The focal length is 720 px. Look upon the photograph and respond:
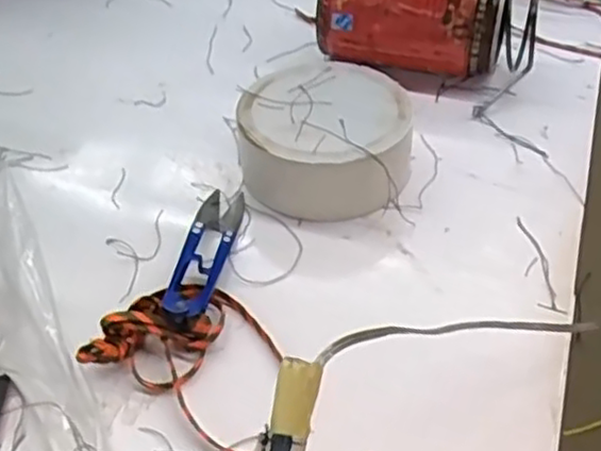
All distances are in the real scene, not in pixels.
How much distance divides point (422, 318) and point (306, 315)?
0.05m

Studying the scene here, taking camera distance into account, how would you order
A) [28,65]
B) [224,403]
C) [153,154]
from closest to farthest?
[224,403]
[153,154]
[28,65]

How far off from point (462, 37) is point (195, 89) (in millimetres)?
171

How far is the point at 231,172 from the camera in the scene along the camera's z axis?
39.9 cm

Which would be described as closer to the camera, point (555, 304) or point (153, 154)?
point (555, 304)

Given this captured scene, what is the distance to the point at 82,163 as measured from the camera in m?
0.41

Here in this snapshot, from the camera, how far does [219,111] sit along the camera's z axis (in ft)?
1.47

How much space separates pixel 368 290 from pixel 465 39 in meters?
0.18

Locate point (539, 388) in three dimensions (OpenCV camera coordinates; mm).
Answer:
(96, 66, 286)

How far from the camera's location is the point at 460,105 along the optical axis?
0.44 m

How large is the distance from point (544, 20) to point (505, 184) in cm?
19.9

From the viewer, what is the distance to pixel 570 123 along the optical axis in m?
0.42

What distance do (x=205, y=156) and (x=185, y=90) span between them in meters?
0.07

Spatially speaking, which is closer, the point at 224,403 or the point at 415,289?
the point at 224,403

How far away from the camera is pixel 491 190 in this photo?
38.2 cm

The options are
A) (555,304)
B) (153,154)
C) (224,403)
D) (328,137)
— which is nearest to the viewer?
(224,403)

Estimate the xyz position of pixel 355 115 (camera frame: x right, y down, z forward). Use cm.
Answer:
(2.8, -5.6, 36.8)

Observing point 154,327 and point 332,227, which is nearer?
point 154,327

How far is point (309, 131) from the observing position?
1.186 ft

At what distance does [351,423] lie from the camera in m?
0.27

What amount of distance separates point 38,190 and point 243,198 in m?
0.11

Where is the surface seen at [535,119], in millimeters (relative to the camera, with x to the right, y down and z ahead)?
(141, -63, 426)

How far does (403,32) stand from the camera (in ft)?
1.44
